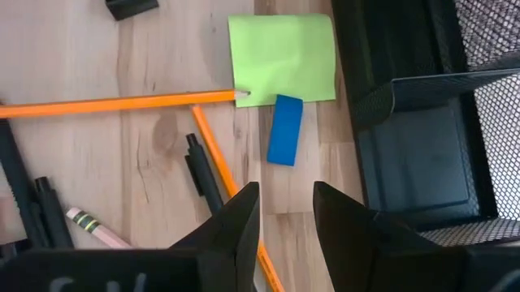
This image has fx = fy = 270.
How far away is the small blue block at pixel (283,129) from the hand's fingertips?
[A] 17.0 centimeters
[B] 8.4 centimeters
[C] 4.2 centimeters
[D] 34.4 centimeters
B
